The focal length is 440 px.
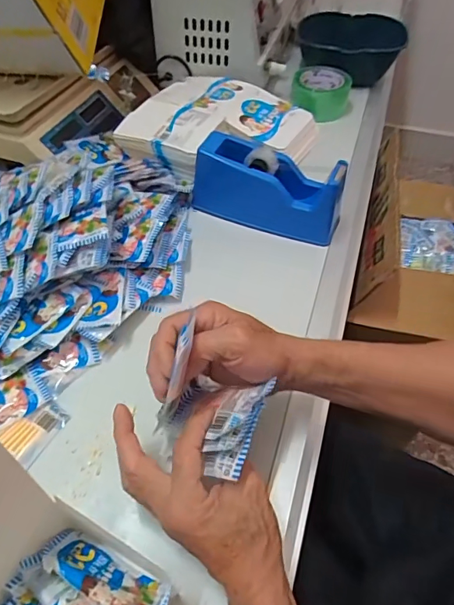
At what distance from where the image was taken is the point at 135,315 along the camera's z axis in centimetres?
50.6

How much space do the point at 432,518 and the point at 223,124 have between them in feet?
1.984

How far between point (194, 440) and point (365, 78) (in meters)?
0.907

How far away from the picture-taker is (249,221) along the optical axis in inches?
24.79

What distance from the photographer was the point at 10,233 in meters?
0.472

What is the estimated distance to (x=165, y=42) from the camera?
82.3 centimetres

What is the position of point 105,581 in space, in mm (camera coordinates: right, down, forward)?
(-92, 208, 323)

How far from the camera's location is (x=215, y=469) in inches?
12.76

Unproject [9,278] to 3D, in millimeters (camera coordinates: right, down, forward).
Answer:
(-235, -26, 452)

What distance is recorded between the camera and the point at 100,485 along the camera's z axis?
400 millimetres

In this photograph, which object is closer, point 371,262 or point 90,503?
point 90,503

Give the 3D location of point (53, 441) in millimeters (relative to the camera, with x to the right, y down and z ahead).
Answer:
(-170, 134, 414)

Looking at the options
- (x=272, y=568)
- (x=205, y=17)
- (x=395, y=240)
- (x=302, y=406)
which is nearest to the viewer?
(x=272, y=568)

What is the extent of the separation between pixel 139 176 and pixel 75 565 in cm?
47.1

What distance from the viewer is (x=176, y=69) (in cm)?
85.5

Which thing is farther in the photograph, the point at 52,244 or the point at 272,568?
the point at 52,244

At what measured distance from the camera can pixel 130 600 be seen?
0.312m

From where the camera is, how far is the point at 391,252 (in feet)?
2.083

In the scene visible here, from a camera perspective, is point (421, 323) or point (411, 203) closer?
point (421, 323)

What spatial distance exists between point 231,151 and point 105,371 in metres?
0.337

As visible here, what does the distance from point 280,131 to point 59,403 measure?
538 mm

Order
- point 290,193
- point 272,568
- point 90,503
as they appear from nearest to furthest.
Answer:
point 272,568 < point 90,503 < point 290,193

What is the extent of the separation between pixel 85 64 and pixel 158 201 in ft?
0.956
